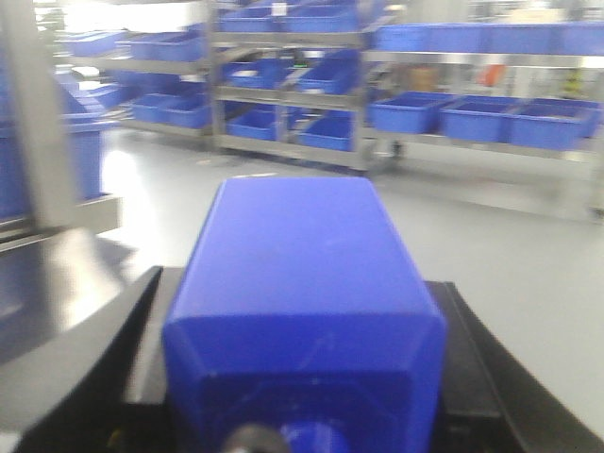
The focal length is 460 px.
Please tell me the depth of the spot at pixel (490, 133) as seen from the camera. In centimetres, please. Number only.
260.3
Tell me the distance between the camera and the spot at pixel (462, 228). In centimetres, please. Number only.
252.2
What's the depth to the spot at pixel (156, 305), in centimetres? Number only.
10.7
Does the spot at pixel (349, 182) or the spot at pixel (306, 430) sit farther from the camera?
spot at pixel (349, 182)
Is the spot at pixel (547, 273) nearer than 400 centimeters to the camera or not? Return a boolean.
true
